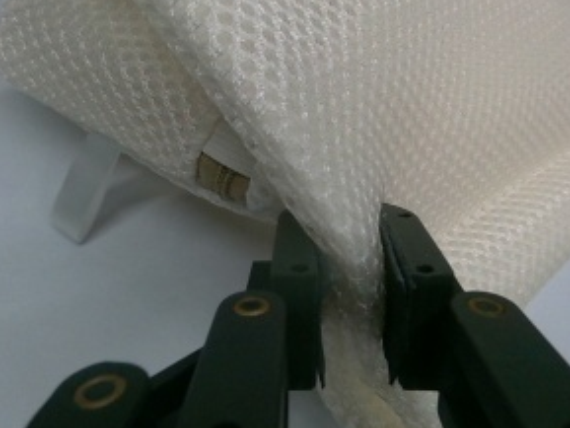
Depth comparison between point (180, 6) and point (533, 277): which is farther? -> Point (533, 277).
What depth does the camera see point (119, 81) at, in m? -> 0.097 m.
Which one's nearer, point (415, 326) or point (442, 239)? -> Point (415, 326).
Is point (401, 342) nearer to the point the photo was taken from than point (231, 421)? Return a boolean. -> False
